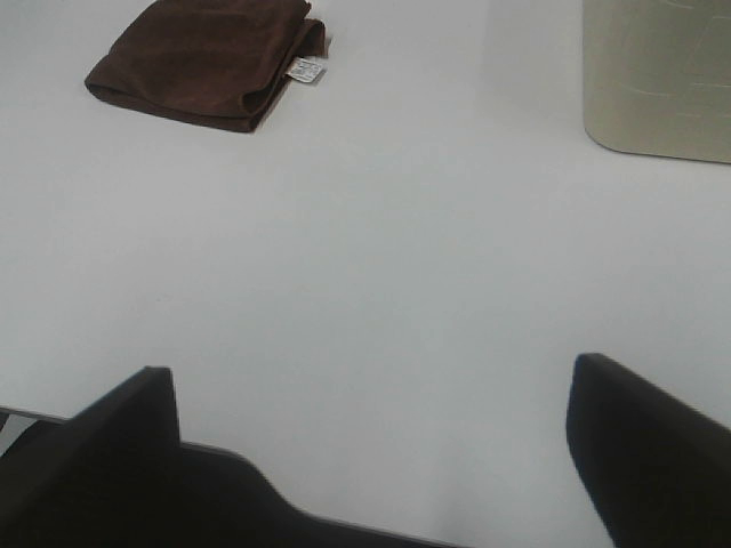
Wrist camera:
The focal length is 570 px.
pre-approach TCP alignment for the towel at pixel (207, 58): left: 0.13 m, then up: 0.05 m
the bin at pixel (657, 74) forward separation from the fingertips along the gripper's axis: 0.26 m
side shift to align with the bin at pixel (657, 74): right: 0.18 m
camera depth of the towel at pixel (207, 58): 0.49 m
